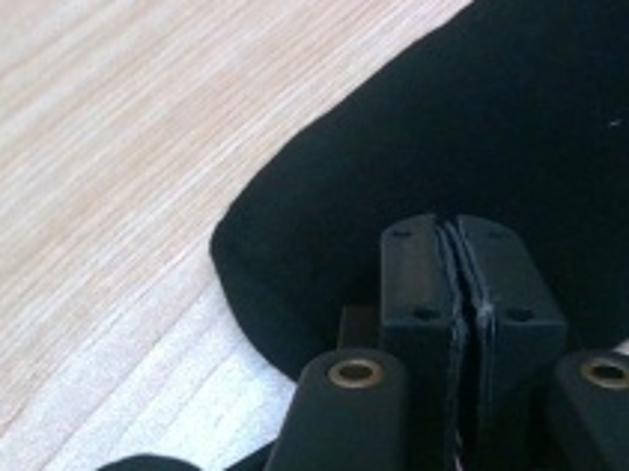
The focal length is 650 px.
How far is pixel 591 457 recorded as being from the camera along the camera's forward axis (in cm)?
6.0

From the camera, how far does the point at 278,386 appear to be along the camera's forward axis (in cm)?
12.8

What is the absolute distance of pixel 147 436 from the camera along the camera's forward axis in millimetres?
133

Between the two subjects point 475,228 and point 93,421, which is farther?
point 93,421

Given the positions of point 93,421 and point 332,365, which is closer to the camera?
point 332,365

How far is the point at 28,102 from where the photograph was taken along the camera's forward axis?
0.185m

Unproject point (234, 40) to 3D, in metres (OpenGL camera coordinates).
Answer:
(-0.021, 0.051, -0.175)

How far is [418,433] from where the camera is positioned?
8.0 cm

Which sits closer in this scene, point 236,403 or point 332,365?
point 332,365

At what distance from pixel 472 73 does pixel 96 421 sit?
111mm

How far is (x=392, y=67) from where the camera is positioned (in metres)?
0.155

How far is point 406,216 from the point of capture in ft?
0.441

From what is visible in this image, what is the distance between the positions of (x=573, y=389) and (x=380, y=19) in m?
0.120

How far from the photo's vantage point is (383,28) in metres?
0.163

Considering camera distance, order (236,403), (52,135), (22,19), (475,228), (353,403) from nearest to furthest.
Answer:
1. (353,403)
2. (475,228)
3. (236,403)
4. (52,135)
5. (22,19)

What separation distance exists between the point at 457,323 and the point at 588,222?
0.058 m

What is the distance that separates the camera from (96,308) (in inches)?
5.88

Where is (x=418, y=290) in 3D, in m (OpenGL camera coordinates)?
(0.014, -0.007, -0.085)

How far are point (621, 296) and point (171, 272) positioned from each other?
95 mm

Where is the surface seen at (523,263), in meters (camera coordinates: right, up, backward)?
(0.030, -0.004, -0.089)

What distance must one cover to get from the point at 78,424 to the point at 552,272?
10.1 centimetres

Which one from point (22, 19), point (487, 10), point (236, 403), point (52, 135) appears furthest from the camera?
point (22, 19)

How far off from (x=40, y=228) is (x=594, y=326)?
0.129m
